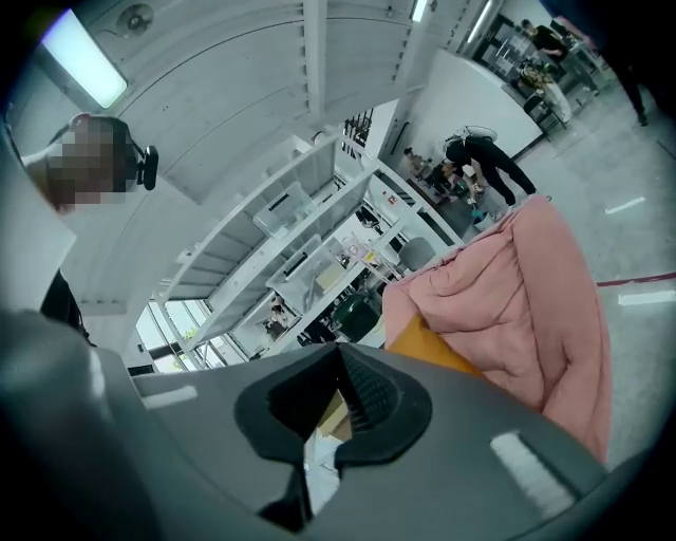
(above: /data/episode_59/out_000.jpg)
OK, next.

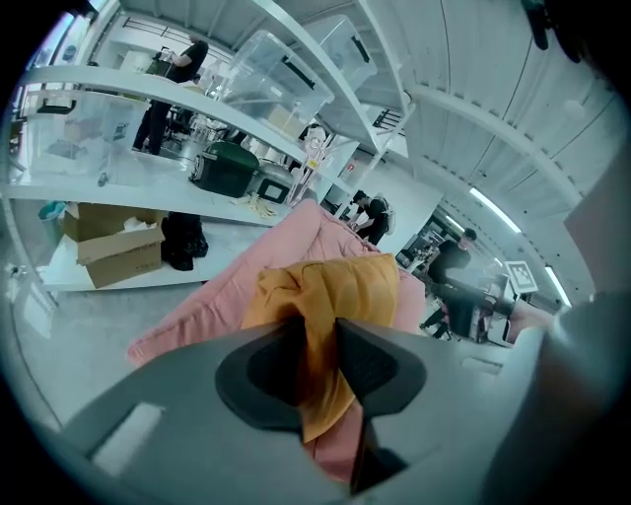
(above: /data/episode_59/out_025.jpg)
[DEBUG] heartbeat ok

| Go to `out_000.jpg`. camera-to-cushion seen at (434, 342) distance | 15.5 inches. |
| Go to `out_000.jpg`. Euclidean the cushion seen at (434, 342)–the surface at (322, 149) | 56.1 inches. |
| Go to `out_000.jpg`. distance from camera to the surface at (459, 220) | 114.2 inches. |
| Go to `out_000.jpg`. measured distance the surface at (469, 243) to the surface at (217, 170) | 90.8 inches. |
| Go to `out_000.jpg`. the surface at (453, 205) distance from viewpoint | 136.8 inches. |
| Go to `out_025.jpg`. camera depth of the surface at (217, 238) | 40.3 inches. |
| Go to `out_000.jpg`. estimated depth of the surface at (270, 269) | 42.7 inches. |
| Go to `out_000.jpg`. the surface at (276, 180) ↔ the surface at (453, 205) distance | 170.4 inches. |
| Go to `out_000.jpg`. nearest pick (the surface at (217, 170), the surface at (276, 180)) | The surface at (276, 180). |
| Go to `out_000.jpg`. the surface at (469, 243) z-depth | 14.9 inches. |
